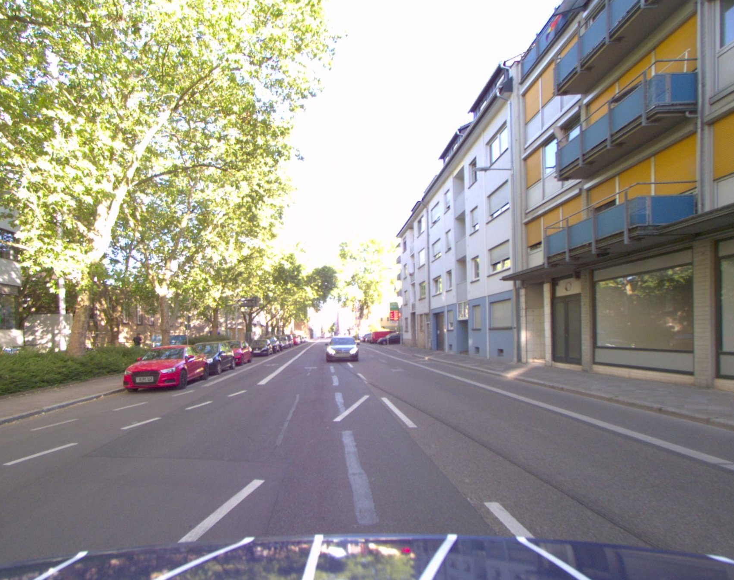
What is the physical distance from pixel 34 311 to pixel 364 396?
144 ft

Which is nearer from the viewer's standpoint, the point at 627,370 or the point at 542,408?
the point at 542,408

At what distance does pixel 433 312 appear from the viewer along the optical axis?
32.8 metres

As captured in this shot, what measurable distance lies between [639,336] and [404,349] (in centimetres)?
2316

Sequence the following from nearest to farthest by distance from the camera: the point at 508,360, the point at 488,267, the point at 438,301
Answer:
the point at 508,360
the point at 488,267
the point at 438,301

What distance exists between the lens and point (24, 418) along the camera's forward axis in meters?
7.71

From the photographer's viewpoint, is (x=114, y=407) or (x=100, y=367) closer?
(x=114, y=407)

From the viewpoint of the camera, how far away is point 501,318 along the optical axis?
20.5 meters

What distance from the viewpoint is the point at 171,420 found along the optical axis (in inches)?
299

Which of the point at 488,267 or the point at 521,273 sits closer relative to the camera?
the point at 521,273

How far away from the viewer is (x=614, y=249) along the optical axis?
11038 millimetres

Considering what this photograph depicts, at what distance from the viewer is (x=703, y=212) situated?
33.3ft

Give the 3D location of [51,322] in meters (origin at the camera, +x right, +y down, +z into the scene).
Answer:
(-29.53, 2.89, 33.37)

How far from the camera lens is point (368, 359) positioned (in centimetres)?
2460

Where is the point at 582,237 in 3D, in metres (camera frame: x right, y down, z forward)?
(5.89, -1.35, 12.09)

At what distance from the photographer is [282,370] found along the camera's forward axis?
60.6ft

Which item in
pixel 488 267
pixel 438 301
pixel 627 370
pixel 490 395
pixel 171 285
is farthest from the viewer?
pixel 438 301

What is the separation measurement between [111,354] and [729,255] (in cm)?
2077

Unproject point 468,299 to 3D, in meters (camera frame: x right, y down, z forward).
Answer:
(5.97, 0.74, 25.03)

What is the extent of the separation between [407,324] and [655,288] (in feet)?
98.4

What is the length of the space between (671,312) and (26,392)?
2013cm

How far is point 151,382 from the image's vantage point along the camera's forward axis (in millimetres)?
10722

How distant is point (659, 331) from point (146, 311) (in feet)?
155
